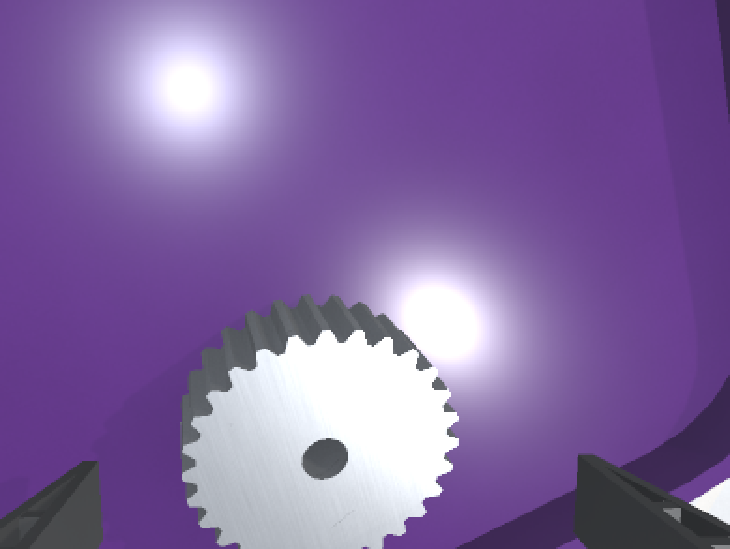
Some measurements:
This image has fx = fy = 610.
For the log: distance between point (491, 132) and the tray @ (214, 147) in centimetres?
Approximately 5.5 centimetres.

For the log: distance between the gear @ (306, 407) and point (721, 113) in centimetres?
Approximately 10.8 centimetres.

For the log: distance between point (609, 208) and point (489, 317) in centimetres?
Approximately 3.4 centimetres.

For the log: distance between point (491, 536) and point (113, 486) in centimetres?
Approximately 9.6 centimetres.

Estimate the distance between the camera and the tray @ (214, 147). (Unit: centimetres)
Approximately 11.0 centimetres.

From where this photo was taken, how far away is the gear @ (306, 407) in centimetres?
Approximately 11.3 centimetres.

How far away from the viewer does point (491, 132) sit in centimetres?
Approximately 12.5 centimetres.

